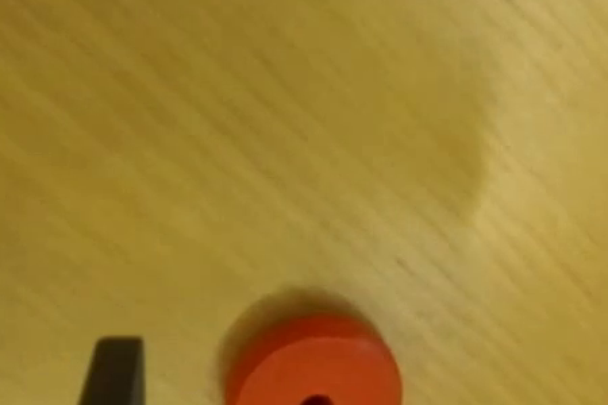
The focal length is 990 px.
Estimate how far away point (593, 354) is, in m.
0.218
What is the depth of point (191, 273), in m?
0.200
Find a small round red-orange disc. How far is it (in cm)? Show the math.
Position in the image: (314, 378)
Edges: (226, 397), (400, 397)
Apparent size = 400 − 226 = 174 px
Physical size ≈ 3.6 cm
Distance = focal length × physical size ÷ apparent size = 990 × 3.6 ÷ 174 = 20.5 cm
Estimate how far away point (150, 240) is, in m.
0.196
